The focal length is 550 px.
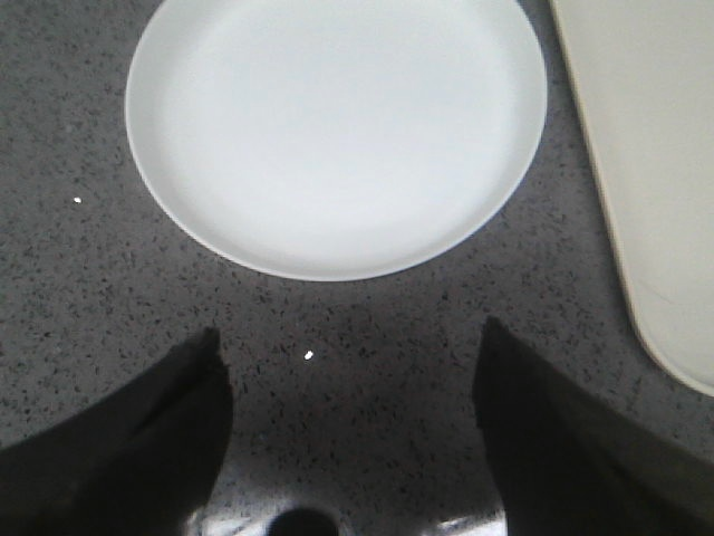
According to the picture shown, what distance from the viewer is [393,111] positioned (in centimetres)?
25.8

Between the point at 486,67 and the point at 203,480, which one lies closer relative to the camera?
the point at 203,480

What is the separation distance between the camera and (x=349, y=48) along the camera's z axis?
0.271 meters

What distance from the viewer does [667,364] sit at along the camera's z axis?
203mm

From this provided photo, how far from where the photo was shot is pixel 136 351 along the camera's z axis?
0.226 metres

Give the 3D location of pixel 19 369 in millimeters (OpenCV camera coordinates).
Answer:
(-139, 51, 226)

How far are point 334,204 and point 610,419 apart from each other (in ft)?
0.571

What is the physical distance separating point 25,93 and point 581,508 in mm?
298

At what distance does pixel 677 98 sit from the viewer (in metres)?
0.248

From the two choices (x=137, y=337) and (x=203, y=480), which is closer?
(x=203, y=480)

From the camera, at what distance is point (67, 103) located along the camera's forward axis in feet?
0.882

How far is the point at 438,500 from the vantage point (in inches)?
7.91

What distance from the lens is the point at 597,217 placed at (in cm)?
23.5

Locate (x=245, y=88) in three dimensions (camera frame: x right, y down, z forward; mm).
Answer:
(-54, -74, 265)

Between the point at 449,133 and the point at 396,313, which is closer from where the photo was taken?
the point at 396,313

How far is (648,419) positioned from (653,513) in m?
0.166

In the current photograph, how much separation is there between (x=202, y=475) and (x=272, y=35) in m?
0.231

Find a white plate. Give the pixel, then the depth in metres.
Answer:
(336, 124), 0.257 metres
